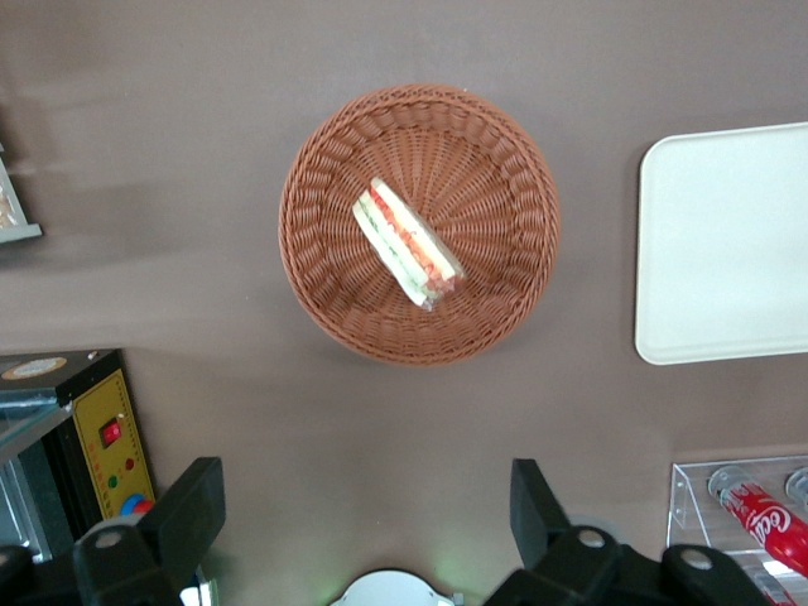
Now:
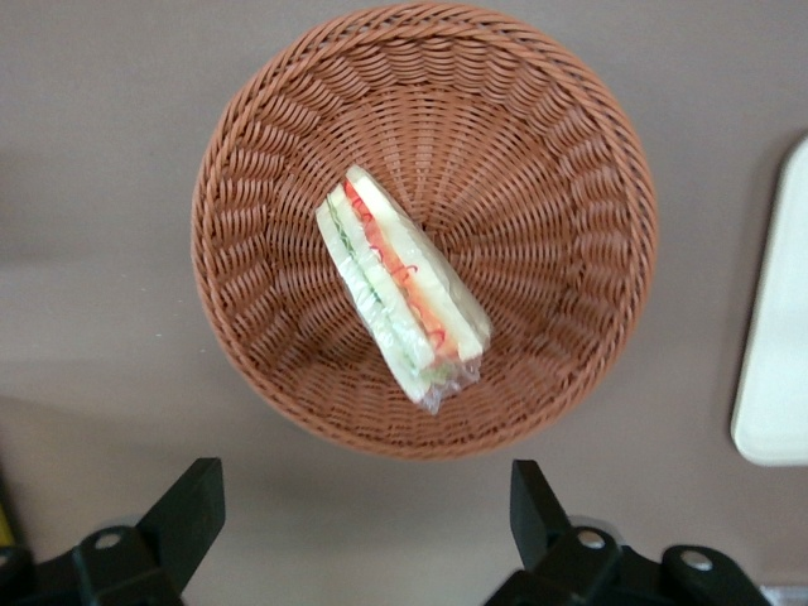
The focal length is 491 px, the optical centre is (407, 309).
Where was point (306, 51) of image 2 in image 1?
[346, 113]
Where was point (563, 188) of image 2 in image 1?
[504, 185]
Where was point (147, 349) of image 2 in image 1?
[238, 307]
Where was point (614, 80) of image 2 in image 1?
[530, 118]
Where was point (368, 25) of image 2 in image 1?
[381, 98]
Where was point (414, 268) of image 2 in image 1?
[414, 232]
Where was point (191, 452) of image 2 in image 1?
[268, 380]
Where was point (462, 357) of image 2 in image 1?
[444, 278]
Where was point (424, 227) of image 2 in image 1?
[419, 213]
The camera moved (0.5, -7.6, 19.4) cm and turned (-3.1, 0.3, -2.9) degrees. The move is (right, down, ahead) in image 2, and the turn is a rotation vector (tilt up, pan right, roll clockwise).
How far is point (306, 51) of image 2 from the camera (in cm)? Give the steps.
In image 1: (346, 113)
Lens distortion: small
With the camera's turn undone = (346, 113) rotated by (3.1, -0.3, 2.9) degrees = (353, 78)
Disparity in x = 353 - 306 = 47 px
Pixels from centre = 353 - 407 = -54 px
Depth = (focal length * move right - pixels from centre * move ahead) / disparity = (491 * 0.5 - (-54) * 19.4) / 47 = (245.5 - (-1047.6)) / 47 = 1293.1 / 47 = 27.5 cm
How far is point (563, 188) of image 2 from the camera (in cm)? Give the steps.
In image 1: (504, 185)
Lens distortion: small
With the camera's turn undone = (504, 185) rotated by (3.1, -0.3, 2.9) degrees = (510, 162)
Disparity in x = 510 - 563 = -53 px
Pixels from centre = 510 - 407 = 103 px
Depth = (focal length * move right - pixels from centre * move ahead) / disparity = (491 * 0.5 - 103 * 19.4) / (-53) = (245.5 - 1998.2) / (-53) = -1752.7 / (-53) = 33.1 cm
